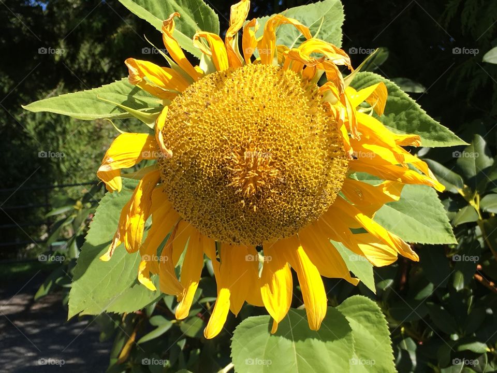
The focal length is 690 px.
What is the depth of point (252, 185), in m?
0.53
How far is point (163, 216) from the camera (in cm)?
56.7
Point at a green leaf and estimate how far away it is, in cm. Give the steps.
Position in the image: (99, 106)
Edge pixels: (23, 107), (160, 100)
Span in pixels = sqrt((160 - 23)**2 + (107 - 100)**2) = 137 px
Actual span ~ 11.1 cm
Depth = focal length * actual span / span in pixels = 690 * 11.1 / 137 = 55.9 cm
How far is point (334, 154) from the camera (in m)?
0.54
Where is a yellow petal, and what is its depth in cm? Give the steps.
Position in the image: (305, 280)
Edge pixels: (289, 238), (322, 321)
Span in pixels = sqrt((322 - 289)**2 + (321 - 238)**2) = 89 px
Actual span ~ 7.5 cm
Depth = focal length * actual span / span in pixels = 690 * 7.5 / 89 = 58.1 cm
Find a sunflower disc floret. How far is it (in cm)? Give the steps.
Position in the image: (251, 154)
Edge pixels: (164, 145), (346, 162)
Span in pixels = sqrt((346 - 164)**2 + (162 - 145)**2) = 183 px
Actual span ~ 14.0 cm
Depth = focal length * actual span / span in pixels = 690 * 14.0 / 183 = 52.8 cm
